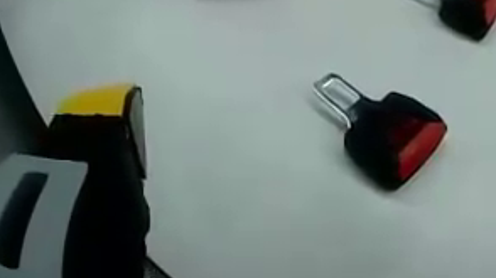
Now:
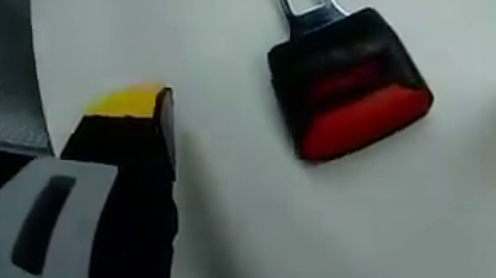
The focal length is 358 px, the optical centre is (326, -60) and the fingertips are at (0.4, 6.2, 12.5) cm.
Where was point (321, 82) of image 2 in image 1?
[393, 130]
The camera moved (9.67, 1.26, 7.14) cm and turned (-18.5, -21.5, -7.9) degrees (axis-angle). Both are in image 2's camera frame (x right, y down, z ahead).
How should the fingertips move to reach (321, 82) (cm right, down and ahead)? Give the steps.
Same point in image 1: (393, 130)
Lens distortion: noticeable, but triangulation still works here
With the camera's turn undone = (393, 130) rotated by (18.5, 21.5, 7.9) degrees = (511, 30)
Disparity in x = 511 - 321 = 190 px
Pixels from centre = 511 - 326 = 185 px
Depth = (focal length * move right - pixels from centre * move ahead) / disparity = (358 * 9.67 - 185 * 7.14) / 190 = (3461.86 - 1320.9) / 190 = 2140.96 / 190 = 11.3 cm
Right of the camera ~ -0.2 cm
Down from the camera ~ 4.8 cm
From the fingertips = (right, down, depth) - fingertips = (-0.2, 4.8, 11.3) - (0.4, 6.2, 12.5) = (-0.6, -1.4, -1.2) cm
If I closed now, would that point be between the fingertips? maybe
